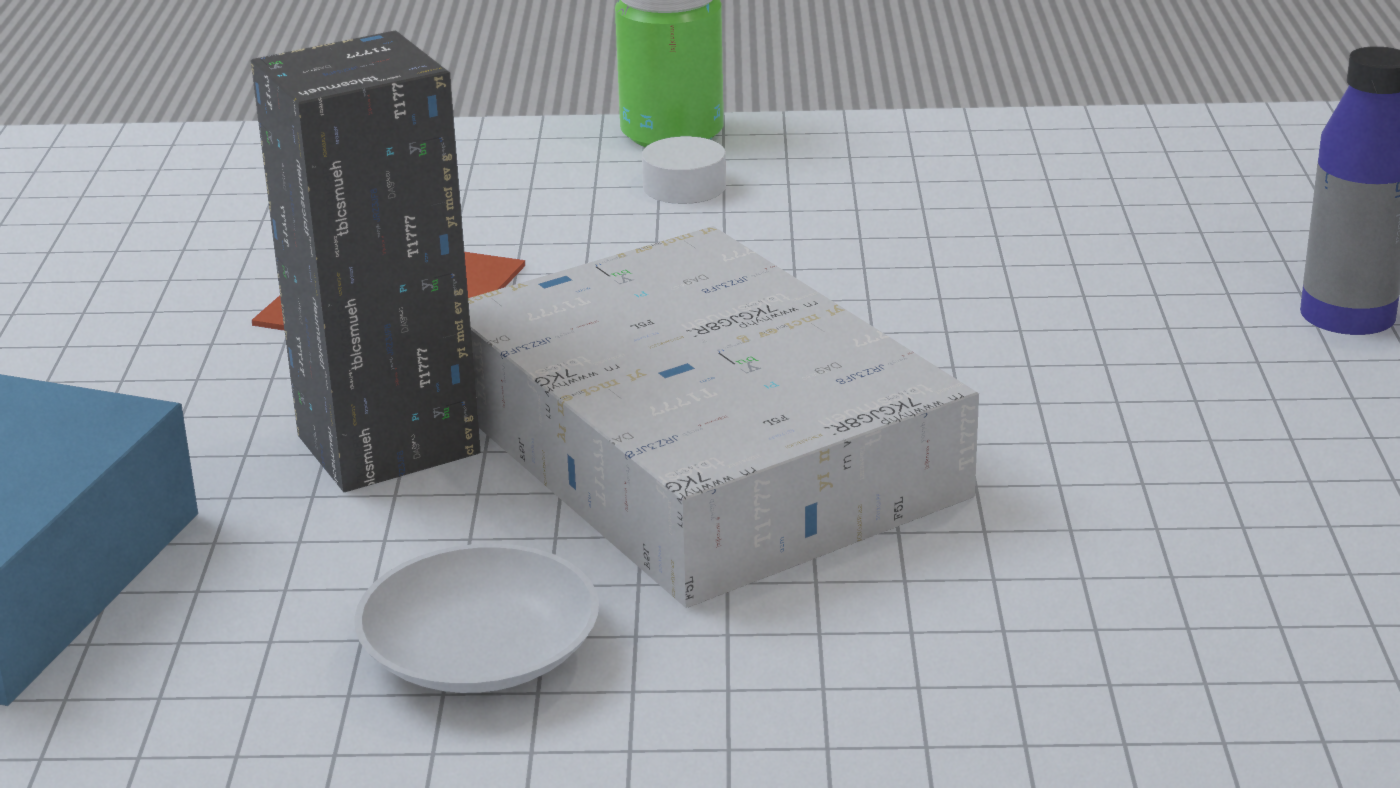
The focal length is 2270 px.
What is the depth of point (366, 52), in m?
0.990
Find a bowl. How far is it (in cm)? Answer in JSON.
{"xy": [476, 616], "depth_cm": 93.9}
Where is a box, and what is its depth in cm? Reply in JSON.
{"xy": [369, 255], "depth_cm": 98.7}
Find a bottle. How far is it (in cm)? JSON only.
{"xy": [1357, 204], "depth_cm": 111.2}
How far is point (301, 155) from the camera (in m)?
0.955
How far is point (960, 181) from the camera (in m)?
1.321
